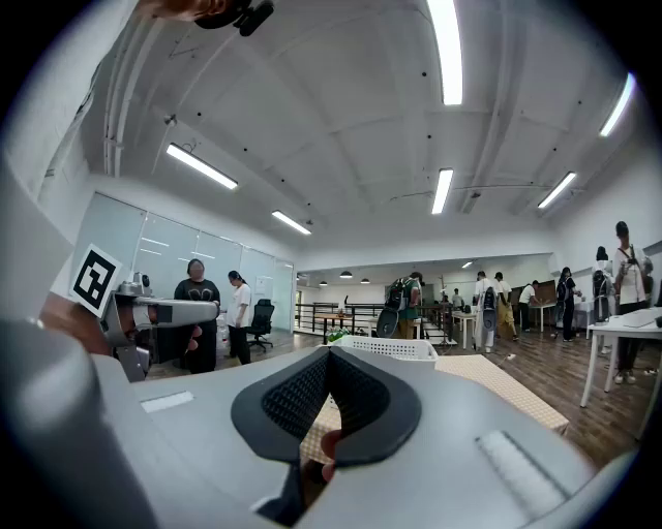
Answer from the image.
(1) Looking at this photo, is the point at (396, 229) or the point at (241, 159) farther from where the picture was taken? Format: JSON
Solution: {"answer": "point at (396, 229)"}
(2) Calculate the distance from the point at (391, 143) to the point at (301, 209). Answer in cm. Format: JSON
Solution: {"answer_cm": 266}
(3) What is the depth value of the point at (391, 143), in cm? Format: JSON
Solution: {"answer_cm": 212}
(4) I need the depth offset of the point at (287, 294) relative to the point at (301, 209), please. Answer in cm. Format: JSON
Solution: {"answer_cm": 75}
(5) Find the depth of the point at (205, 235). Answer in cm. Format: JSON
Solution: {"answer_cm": 267}
